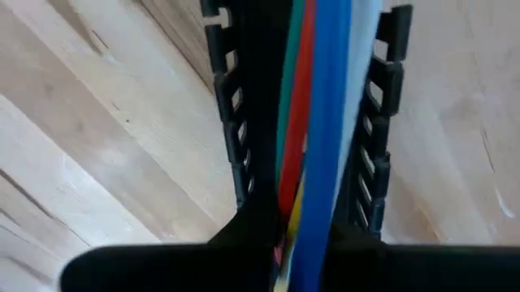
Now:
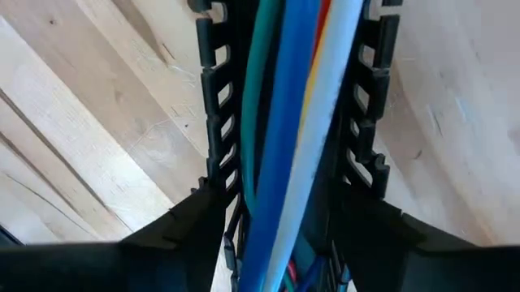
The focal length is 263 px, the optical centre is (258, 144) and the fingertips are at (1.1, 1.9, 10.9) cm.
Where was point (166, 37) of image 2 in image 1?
[98, 26]
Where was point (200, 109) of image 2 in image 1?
[145, 103]
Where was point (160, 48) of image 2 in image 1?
[91, 36]
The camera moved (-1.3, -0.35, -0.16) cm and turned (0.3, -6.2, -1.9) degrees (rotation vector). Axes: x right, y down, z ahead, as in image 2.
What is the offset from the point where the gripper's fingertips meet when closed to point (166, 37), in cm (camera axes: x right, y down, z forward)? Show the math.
Same point in image 1: (98, 26)
Lens distortion: small
With the camera's turn undone = (98, 26) rotated by (-0.3, 6.2, 1.9) degrees = (139, 30)
Parallax in x = 139 − 166 = -27 px
Pixels from centre = 139 − 258 = -119 px
Depth = (focal length × move right − pixels from centre × move ahead) / parallax = (263 × (-1.3) − (-119) × (-0.16)) / (-27) = (-341.9 − 19.04) / (-27) = -360.94 / (-27) = 13.4 cm
Right of the camera = (x − centre x) × depth / focal length = (166 − 258) × 13.4 / 263 = -4.7 cm
Down from the camera = (y − centre y) × depth / focal length = (37 − 144) × 13.4 / 263 = -5.5 cm
Offset = (right, down, depth) − fingertips = (-4.7, -5.5, 13.4) − (1.1, 1.9, 10.9) = (-5.8, -7.4, 2.5) cm
Would the fingertips close on that exact spot? no
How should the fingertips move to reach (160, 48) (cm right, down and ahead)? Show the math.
Same point in image 1: (91, 36)
Lens distortion: small
With the camera's turn undone = (91, 36) rotated by (-0.3, 6.2, 1.9) degrees = (132, 39)
Parallax in x = 132 − 160 = -28 px
Pixels from centre = 132 − 258 = -126 px
Depth = (focal length × move right − pixels from centre × move ahead) / parallax = (263 × (-1.3) − (-126) × (-0.16)) / (-28) = (-341.9 − 20.16) / (-28) = -362.06 / (-28) = 12.9 cm
Right of the camera = (x − centre x) × depth / focal length = (160 − 258) × 12.9 / 263 = -4.8 cm
Down from the camera = (y − centre y) × depth / focal length = (48 − 144) × 12.9 / 263 = -4.7 cm
Offset = (right, down, depth) − fingertips = (-4.8, -4.7, 12.9) − (1.1, 1.9, 10.9) = (-5.9, -6.6, 2.0) cm
Would the fingertips close on that exact spot? no
